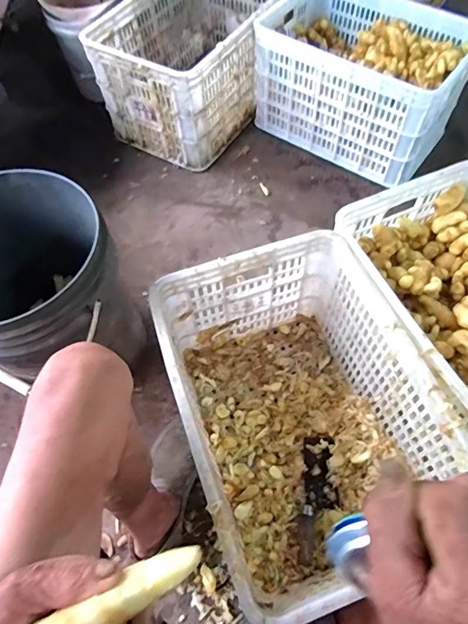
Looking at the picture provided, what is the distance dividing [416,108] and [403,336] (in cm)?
66.6

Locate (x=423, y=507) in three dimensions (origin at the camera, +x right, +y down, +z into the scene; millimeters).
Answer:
(92, 95, 190)

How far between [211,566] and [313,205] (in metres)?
0.935

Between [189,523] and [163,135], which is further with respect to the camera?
[163,135]

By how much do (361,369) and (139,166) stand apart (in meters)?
0.900

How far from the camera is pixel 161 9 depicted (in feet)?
4.267

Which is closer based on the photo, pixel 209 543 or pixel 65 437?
pixel 65 437

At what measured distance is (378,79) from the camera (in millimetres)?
1010

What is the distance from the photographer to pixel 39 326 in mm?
600

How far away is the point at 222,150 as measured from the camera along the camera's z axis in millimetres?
1303

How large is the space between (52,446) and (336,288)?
22.83 inches

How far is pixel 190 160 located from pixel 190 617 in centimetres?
111.6

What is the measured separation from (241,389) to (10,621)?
2.110 feet

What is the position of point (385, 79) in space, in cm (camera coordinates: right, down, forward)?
(36.4, -55.3, 99.8)

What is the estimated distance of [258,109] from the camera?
132.9cm

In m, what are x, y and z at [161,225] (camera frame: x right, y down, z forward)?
(-0.196, -0.234, 1.142)

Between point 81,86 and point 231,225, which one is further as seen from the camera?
point 81,86

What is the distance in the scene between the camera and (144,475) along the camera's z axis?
1.776ft

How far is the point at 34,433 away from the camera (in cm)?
39.5

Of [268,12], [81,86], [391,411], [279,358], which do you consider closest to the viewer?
[391,411]

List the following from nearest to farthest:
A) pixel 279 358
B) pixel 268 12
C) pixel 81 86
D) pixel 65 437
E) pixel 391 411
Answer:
pixel 65 437 → pixel 391 411 → pixel 279 358 → pixel 268 12 → pixel 81 86

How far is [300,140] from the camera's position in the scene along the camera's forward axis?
1.290 metres

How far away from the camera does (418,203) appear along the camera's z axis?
34.03 inches
